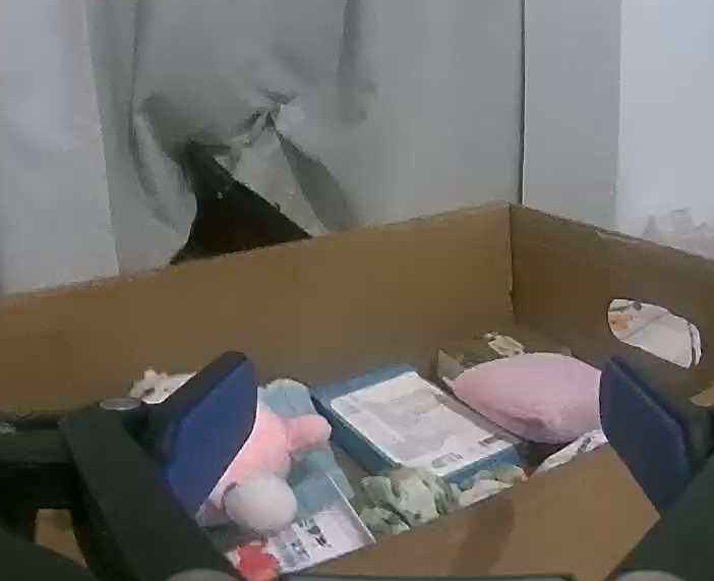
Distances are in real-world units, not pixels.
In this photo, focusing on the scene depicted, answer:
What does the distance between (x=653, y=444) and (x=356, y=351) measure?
38.8 cm

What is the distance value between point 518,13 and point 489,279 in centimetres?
124.3

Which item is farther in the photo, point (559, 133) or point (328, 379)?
point (559, 133)

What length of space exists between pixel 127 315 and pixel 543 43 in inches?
55.78

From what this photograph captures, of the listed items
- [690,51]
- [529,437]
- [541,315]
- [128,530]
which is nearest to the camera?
[128,530]

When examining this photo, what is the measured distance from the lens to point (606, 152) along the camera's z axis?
153.3 centimetres

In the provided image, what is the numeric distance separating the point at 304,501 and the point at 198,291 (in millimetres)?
153

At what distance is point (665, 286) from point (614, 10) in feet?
3.932

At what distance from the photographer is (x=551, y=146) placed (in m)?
1.662

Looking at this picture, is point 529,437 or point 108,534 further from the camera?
point 529,437

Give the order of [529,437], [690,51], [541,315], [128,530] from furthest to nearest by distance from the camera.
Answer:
[690,51] > [541,315] > [529,437] > [128,530]

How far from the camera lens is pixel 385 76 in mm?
1556

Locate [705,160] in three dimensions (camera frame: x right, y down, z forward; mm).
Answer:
(801, -292, 1588)

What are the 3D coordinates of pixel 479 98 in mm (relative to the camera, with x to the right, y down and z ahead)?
(271, -428, 1626)

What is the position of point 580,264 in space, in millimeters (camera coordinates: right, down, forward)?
(146, -16, 480)

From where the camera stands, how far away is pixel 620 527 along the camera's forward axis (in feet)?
0.707

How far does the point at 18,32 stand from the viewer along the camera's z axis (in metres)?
1.104

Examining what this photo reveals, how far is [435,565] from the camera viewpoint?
0.199m

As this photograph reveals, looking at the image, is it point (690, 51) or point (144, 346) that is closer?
point (144, 346)

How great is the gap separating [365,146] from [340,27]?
10.25 inches

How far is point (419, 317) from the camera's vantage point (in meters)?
0.514

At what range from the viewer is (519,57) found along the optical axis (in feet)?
5.348

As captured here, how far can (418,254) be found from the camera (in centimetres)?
51.0
